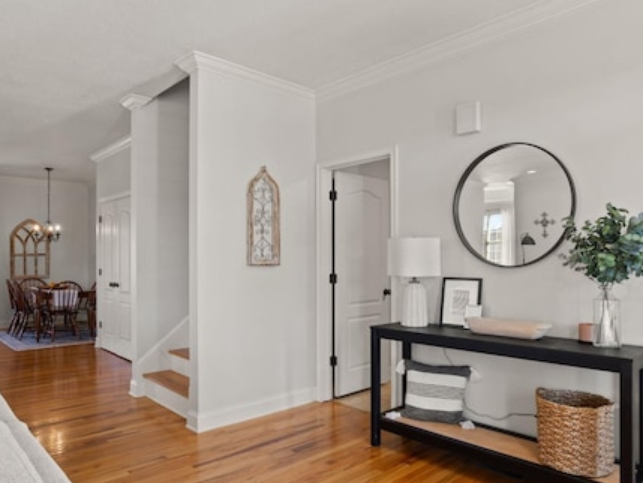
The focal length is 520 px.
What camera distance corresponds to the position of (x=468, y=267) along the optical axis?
321 cm

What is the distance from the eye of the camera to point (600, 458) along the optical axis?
7.57ft

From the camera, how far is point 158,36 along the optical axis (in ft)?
10.8

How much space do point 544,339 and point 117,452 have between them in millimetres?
2584

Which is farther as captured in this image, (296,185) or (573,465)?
(296,185)

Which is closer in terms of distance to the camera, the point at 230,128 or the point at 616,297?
the point at 616,297

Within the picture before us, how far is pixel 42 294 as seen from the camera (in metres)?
7.13

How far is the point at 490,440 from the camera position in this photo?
2.79m

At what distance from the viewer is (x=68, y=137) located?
5934mm

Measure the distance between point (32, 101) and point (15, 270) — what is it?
5140 millimetres

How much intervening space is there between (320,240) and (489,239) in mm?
1544

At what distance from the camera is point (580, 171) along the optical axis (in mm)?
2713

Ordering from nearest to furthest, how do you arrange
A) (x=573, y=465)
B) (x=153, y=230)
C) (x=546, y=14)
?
(x=573, y=465)
(x=546, y=14)
(x=153, y=230)

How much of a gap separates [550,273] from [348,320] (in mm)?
1924

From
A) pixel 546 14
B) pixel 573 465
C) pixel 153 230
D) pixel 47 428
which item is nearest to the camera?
pixel 573 465

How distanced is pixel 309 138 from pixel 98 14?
1807mm

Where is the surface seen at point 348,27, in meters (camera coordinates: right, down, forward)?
(0.16, -1.29, 3.18)

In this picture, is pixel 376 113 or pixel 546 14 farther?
pixel 376 113

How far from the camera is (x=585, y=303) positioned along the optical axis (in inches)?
105

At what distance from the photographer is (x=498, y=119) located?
3084mm

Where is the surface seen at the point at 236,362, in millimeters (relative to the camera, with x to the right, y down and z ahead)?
(-624, 885, 3750)

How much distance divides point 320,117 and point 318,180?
1.71ft

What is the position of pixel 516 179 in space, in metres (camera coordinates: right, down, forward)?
(1.12, -0.35, 2.97)
